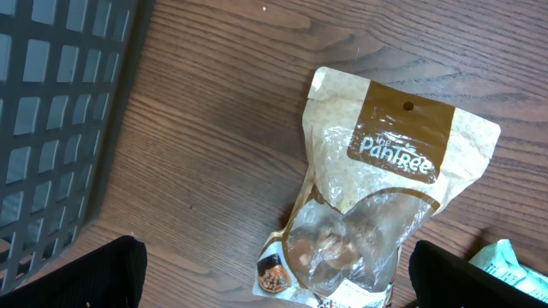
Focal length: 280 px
Lining my fingers up with the brown Pantree snack pouch at (400,149) takes a sideways move of 9.6 centimetres to the right.
Only counting the approach direction, the brown Pantree snack pouch at (400,149) is forward of the fingertip plane by 12.2 centimetres.
